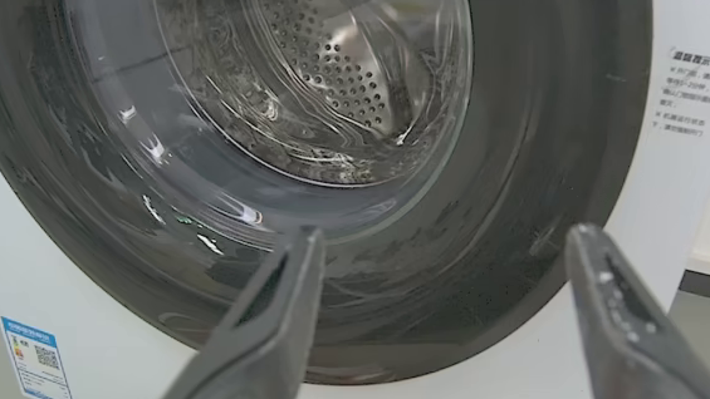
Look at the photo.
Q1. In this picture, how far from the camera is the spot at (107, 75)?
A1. 489 millimetres or so.

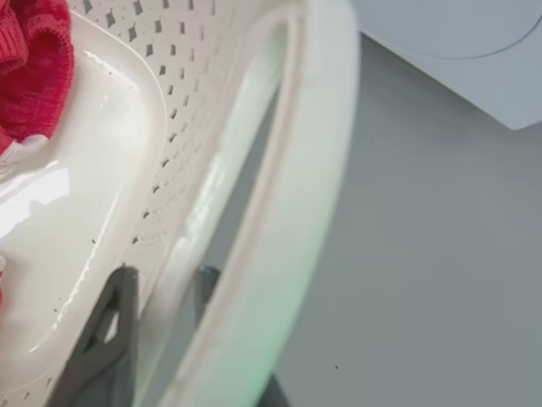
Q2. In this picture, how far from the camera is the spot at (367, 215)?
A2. 351 millimetres or so.

